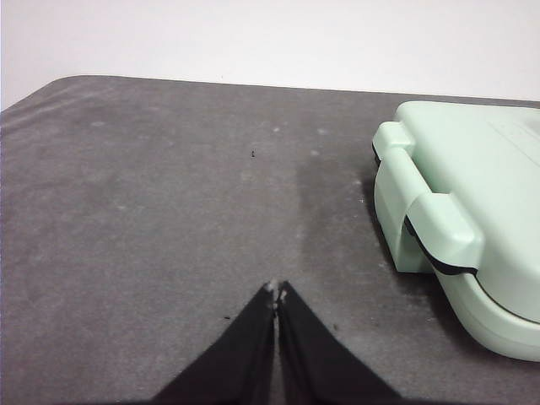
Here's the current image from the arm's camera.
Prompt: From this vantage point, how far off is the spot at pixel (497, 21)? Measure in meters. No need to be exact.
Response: 0.64 meters

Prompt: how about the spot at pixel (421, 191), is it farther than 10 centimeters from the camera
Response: yes

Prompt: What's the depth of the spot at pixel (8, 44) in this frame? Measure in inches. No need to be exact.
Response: 25 inches

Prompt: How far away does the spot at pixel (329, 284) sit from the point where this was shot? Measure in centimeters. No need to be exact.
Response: 29 centimeters

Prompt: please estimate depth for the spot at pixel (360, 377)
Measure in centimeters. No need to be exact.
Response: 7 centimeters

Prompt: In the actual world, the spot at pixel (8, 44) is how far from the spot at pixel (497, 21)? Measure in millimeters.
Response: 821 millimeters

